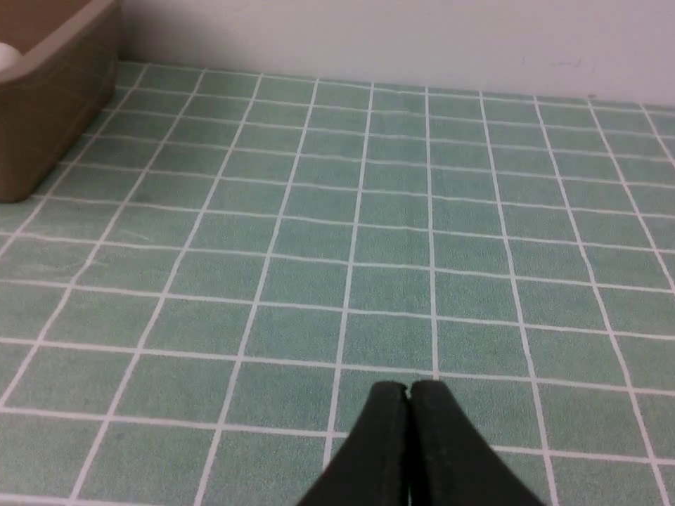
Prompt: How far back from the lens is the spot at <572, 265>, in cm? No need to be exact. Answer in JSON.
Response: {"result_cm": 38}

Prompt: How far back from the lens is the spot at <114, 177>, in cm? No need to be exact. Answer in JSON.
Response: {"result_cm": 44}

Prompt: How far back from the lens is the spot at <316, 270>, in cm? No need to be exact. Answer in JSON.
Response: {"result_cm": 37}

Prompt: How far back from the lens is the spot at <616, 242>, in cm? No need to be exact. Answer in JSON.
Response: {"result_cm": 41}

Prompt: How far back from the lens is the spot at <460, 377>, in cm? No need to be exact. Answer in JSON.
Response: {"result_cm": 31}

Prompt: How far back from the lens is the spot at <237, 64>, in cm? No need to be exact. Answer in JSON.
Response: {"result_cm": 58}

